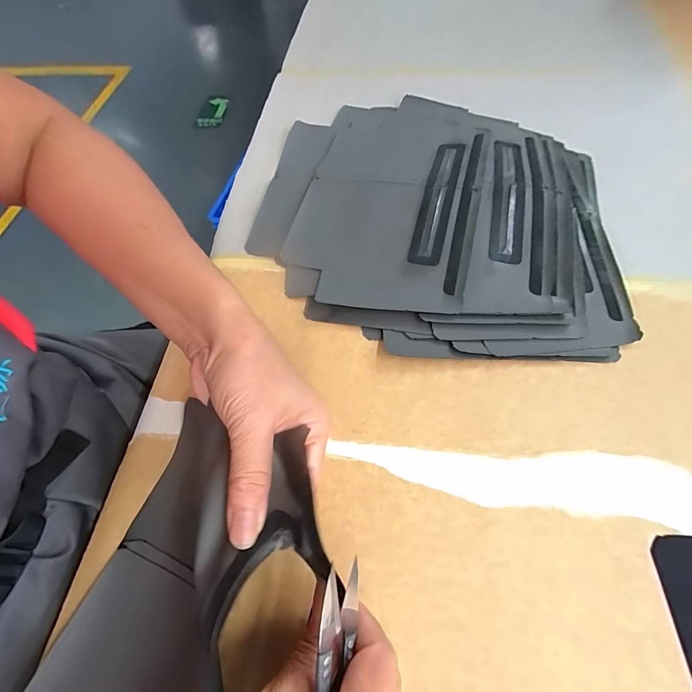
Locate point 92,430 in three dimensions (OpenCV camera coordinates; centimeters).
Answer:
(-20.9, 7.0, 29.5)

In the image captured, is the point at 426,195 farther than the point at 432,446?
Yes

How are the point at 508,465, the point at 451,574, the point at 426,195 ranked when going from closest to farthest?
the point at 451,574 < the point at 508,465 < the point at 426,195

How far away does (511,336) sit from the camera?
0.937 ft

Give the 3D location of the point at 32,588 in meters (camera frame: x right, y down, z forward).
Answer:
(-0.199, 0.154, 0.228)

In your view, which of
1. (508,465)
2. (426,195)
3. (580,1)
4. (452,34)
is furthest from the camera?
(452,34)

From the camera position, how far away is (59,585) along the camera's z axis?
0.235 meters

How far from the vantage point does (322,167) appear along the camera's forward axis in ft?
1.256

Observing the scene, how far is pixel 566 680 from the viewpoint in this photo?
0.634 feet

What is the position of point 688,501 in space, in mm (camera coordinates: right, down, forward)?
(218, 99, 228)

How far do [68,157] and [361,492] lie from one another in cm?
30.0

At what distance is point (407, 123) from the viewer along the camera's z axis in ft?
1.391

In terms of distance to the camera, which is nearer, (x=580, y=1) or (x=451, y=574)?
(x=451, y=574)

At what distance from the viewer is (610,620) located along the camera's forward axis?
20.5 centimetres

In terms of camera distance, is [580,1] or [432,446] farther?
[580,1]

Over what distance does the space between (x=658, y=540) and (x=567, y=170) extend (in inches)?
13.17

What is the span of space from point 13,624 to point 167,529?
100 millimetres

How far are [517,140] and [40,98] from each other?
425 mm

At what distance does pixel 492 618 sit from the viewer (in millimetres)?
209

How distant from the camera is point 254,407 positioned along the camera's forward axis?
0.188m

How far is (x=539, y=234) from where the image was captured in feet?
1.031

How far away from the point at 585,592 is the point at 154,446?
29.8 centimetres

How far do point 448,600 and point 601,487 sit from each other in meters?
0.124
